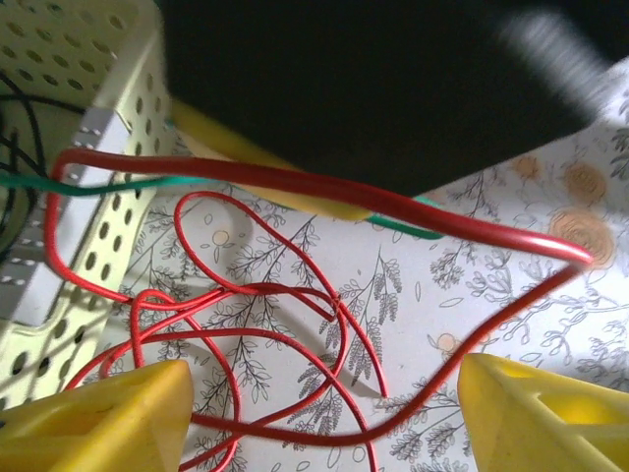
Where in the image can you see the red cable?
(296, 182)

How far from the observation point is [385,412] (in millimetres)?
182

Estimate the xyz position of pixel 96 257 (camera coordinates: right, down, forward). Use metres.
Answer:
(-0.096, 0.009, 0.165)

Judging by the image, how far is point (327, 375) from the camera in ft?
0.567

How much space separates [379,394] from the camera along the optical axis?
0.185 m

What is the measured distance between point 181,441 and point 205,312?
0.366 feet

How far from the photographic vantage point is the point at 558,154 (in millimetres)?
247

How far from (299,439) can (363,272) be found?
0.087m

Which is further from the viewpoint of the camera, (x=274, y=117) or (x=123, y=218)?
(x=123, y=218)

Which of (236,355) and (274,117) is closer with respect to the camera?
(274,117)

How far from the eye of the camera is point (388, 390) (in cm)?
18.6

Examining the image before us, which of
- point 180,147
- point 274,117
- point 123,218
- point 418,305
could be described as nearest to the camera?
point 274,117

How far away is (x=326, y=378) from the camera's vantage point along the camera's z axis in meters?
0.186

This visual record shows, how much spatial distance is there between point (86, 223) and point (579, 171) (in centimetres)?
27.4

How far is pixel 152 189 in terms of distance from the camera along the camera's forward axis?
8.33 inches

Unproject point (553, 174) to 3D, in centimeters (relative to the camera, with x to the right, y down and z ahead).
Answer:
(14.9, -3.9, 24.0)

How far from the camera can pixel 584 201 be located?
234mm

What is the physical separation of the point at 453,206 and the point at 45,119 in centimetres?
25.3
